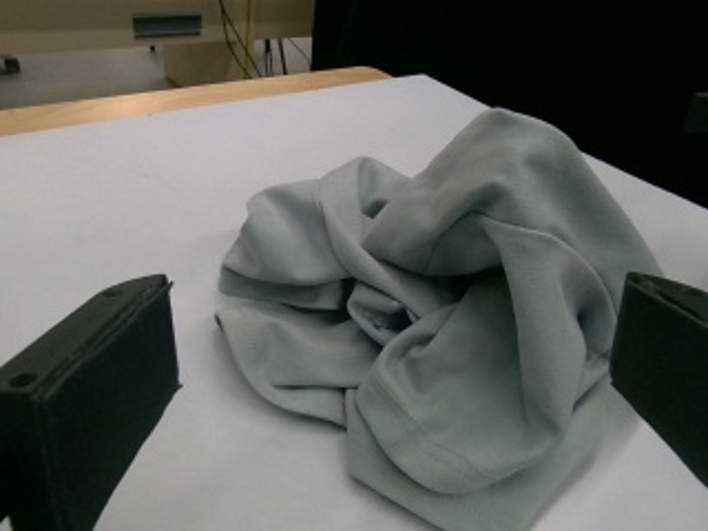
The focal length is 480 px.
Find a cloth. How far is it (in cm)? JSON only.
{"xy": [439, 299], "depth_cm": 23.4}
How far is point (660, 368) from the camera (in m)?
0.081
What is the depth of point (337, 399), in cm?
23.4
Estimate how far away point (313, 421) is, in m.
0.225
